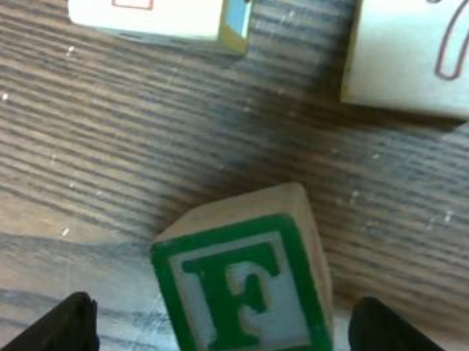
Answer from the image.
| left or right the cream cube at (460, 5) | Right. |
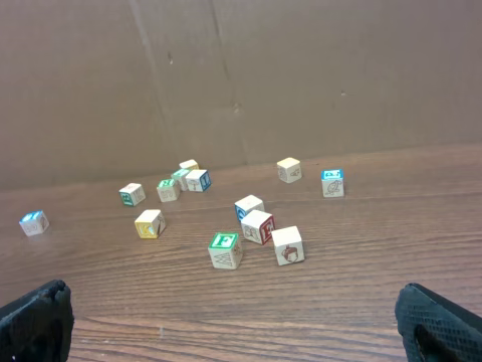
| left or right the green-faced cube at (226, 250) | Left. |
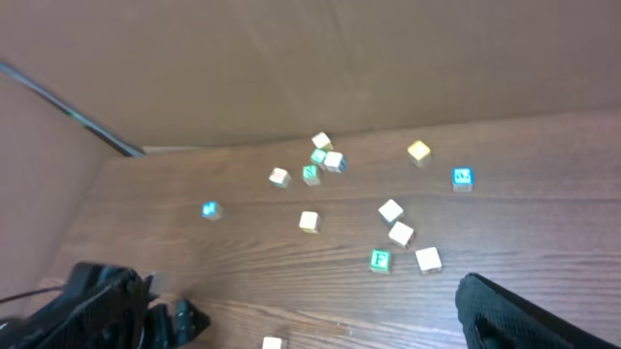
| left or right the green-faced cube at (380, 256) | Right. |
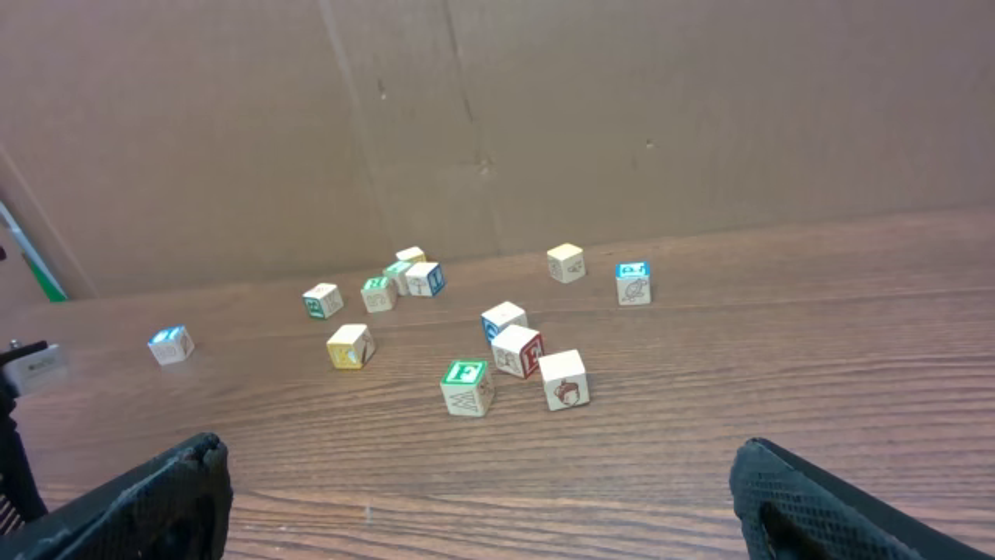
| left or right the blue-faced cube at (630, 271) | Right. |
